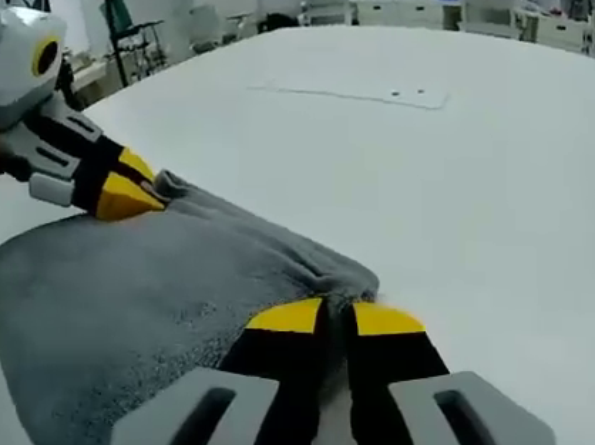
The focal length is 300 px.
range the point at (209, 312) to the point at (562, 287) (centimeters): 18.0
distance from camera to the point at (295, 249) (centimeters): 15.0
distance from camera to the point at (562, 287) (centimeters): 11.4
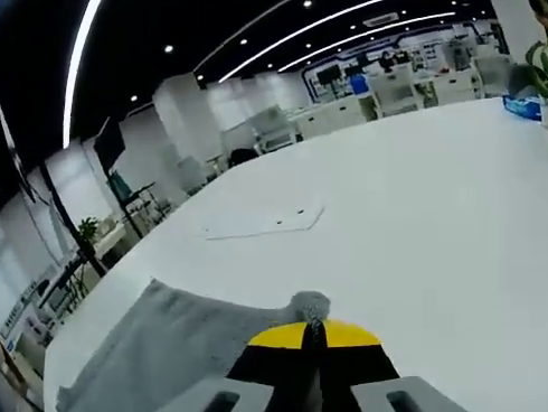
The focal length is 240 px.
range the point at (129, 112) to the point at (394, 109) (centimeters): 511.5
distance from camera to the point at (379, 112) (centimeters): 215.3
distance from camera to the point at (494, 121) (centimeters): 30.4
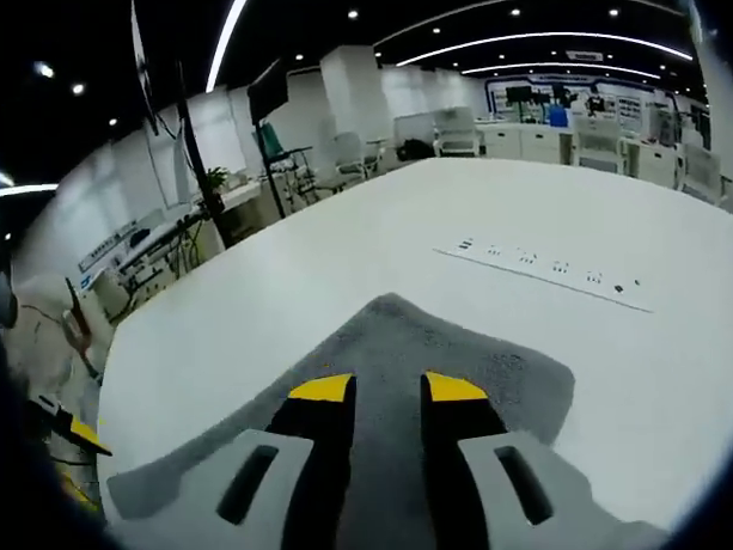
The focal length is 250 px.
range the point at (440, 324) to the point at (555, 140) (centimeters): 239.7
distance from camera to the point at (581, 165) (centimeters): 145.9
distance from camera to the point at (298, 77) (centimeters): 372.2
